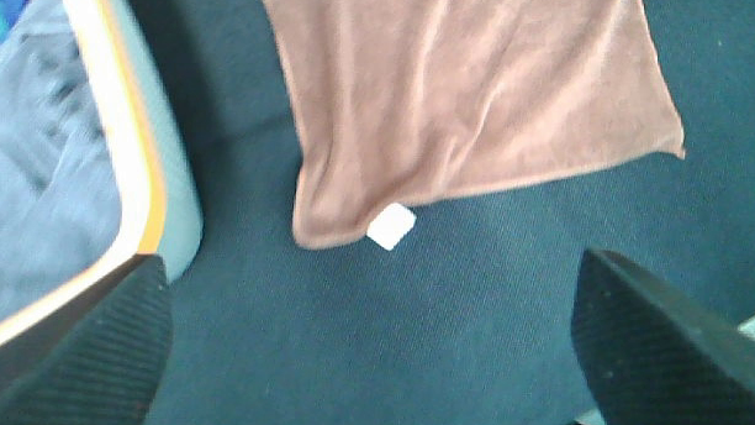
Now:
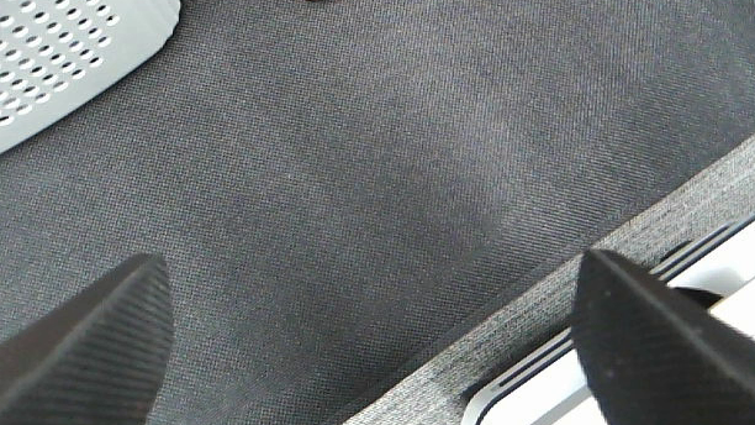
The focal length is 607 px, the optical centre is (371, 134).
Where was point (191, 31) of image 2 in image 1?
[206, 255]
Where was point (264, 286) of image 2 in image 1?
out of view
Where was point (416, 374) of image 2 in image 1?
out of view
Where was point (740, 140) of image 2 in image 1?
hidden
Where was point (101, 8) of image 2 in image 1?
hidden
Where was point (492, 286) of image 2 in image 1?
out of view
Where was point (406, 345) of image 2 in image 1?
out of view
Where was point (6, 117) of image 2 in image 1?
hidden
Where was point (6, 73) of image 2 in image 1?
hidden
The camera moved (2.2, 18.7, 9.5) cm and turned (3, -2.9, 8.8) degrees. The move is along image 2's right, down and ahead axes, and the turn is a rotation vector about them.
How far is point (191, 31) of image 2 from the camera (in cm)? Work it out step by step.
Match in image 1: (206, 255)
Lens distortion: small
With the camera's turn undone = (206, 255) rotated by (-3, 2.9, -8.8) degrees = (259, 308)
Disparity in y = 308 - 31 = 277 px
Pixels from centre = 308 - 134 = 174 px
Depth = (focal length * move down - pixels from centre * move ahead) / disparity = (607 * 18.7 - 174 * 9.5) / 277 = (11350.9 - 1653) / 277 = 9697.9 / 277 = 35.0 cm
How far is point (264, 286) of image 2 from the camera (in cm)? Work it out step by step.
Match in image 1: out of view, so can't triangulate
Estimated depth ≈ 30.9 cm
